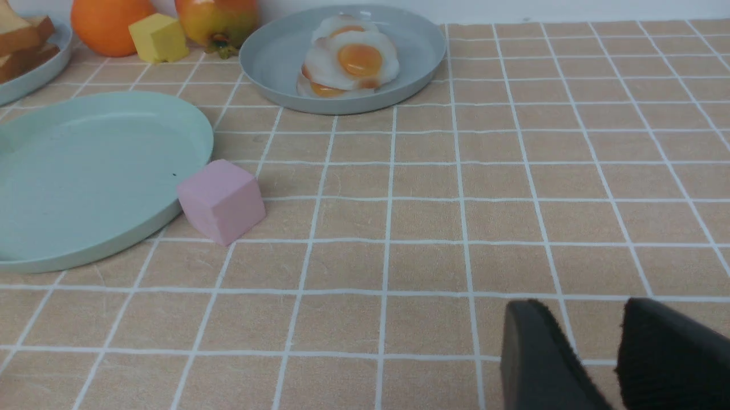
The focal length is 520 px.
**Question:** Is the spot at 245,79 or is the spot at 155,210 the farther one from the camera? Tell me briefly.
**Answer:** The spot at 245,79 is the farther one.

**Question:** Quick sanity check: the spot at 668,64 more than 0.25 m out from the camera? True or false?
**Answer:** true

**Question:** How far away does the spot at 532,326 sit from the point where this was shot in metres? Round it. Tell me briefly.
**Answer:** I'd estimate 0.10 m.

**Question:** nearer the camera? the spot at 505,302 or the spot at 274,227
Tell me briefly.
**Answer:** Pretty sure it's the spot at 505,302.

**Question:** What's the camera depth reading for the spot at 707,356 in metres? Round it. Tell me briefly.
**Answer:** Estimated at 0.09 m.

**Question:** Distance, the spot at 505,302 to the spot at 155,210 in metres? Round it. Tell me briefly.
**Answer:** Roughly 0.23 m.

